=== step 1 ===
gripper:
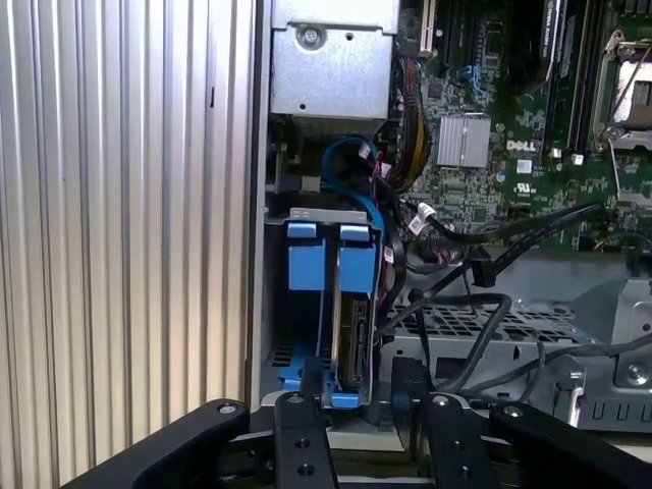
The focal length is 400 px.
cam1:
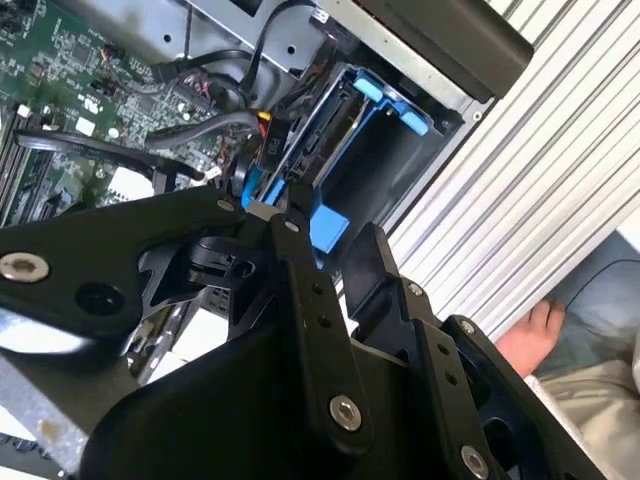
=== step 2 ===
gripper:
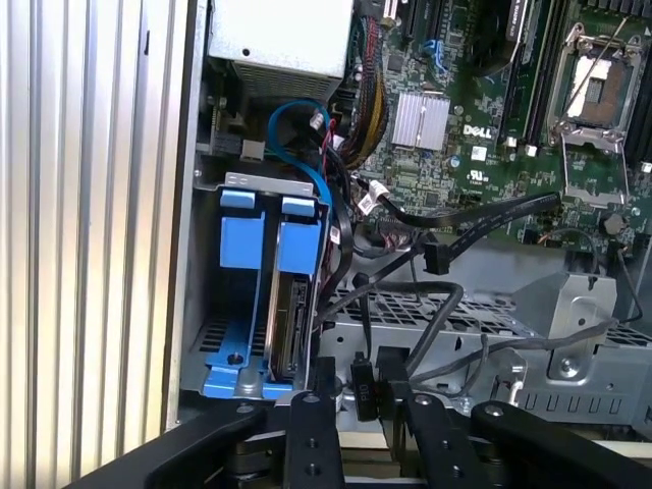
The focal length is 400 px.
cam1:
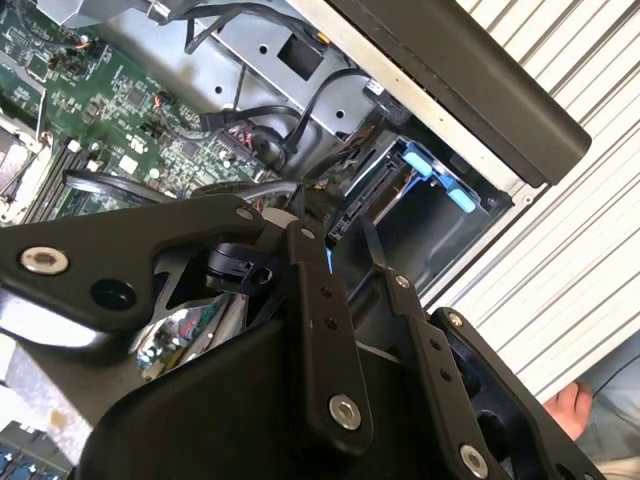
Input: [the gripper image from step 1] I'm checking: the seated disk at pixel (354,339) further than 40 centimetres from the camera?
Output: no
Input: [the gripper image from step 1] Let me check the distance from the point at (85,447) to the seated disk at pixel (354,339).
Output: 35.4 centimetres or so.
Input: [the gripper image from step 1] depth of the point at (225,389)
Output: Looks like 41.1 centimetres.
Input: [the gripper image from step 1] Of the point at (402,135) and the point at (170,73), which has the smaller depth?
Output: Pretty sure it's the point at (402,135).
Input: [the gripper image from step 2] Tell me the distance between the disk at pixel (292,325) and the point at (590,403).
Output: roughly 26.4 centimetres
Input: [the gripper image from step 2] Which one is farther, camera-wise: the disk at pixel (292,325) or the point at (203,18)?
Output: The disk at pixel (292,325), it's more distant.
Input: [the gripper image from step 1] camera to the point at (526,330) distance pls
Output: Estimated at 33.1 centimetres.
